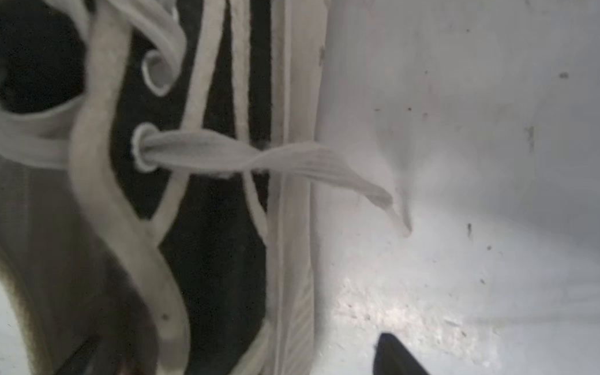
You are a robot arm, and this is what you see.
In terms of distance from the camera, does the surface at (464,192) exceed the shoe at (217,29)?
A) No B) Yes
B)
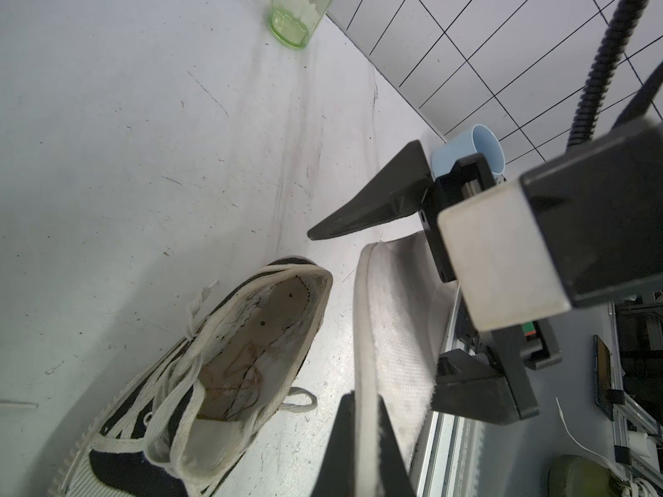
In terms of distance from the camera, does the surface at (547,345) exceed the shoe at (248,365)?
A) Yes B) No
B)
